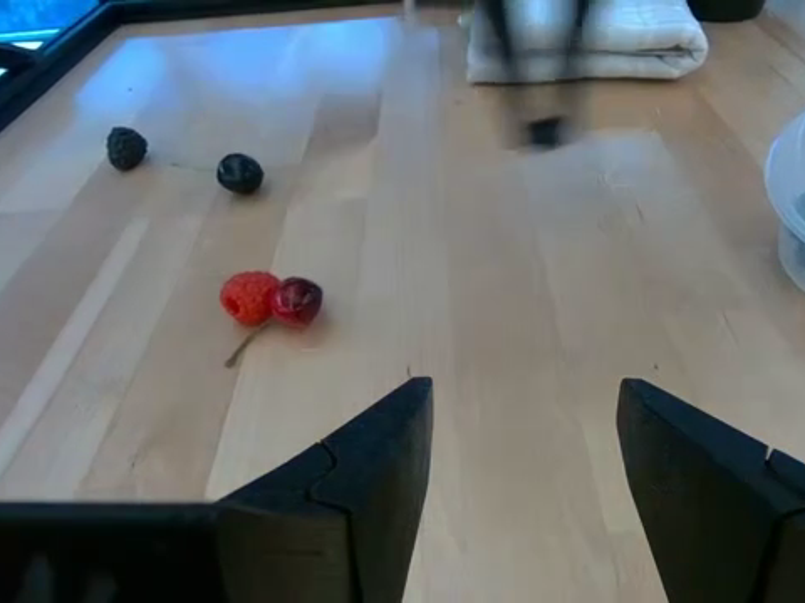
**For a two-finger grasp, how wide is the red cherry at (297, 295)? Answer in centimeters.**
2.0 cm

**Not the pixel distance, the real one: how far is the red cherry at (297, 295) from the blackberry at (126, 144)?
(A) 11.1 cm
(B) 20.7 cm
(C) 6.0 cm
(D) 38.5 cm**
B

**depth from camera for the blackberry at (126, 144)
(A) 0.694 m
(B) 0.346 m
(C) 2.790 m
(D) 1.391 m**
B

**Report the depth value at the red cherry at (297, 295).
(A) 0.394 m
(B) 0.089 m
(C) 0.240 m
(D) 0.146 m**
C

